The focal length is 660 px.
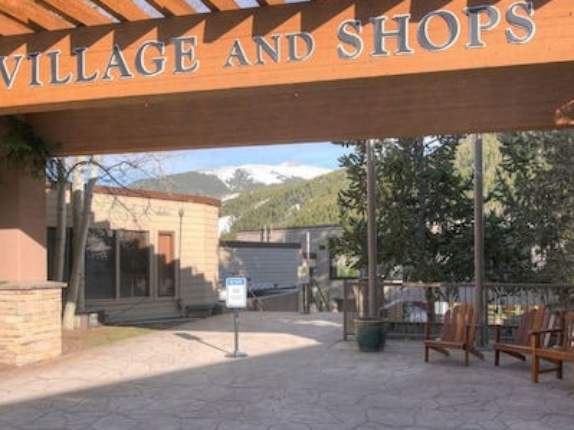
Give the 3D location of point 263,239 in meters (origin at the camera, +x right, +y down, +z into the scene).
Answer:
(-1.47, 1.56, 41.84)

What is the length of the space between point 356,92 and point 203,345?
5308 millimetres

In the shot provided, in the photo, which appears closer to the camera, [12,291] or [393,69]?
[393,69]

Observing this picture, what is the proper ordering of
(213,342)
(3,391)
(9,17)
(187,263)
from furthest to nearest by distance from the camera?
(187,263) > (213,342) > (3,391) > (9,17)

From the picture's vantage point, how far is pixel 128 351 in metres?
10.6

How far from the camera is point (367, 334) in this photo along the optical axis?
10.1 m

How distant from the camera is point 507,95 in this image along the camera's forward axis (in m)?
7.95

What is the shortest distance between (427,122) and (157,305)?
11.4 metres

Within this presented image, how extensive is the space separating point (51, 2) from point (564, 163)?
1237 cm

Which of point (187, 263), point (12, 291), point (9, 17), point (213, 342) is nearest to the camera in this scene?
point (9, 17)

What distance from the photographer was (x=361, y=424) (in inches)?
234

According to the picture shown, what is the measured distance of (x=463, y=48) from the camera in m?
5.58

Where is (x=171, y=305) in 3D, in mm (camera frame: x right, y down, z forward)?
(-3175, 2499, 18112)

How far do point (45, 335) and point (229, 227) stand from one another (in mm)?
50245

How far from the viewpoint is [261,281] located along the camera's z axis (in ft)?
92.5

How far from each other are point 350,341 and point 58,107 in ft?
21.2

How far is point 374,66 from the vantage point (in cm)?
577

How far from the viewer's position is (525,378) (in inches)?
317

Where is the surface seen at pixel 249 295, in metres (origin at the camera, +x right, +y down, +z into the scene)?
(-1.41, 3.04, 24.82)

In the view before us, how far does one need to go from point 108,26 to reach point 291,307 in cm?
2212

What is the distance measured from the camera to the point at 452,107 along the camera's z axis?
8.07 m

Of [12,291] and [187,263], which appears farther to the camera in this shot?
[187,263]

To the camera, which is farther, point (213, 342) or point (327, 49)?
point (213, 342)
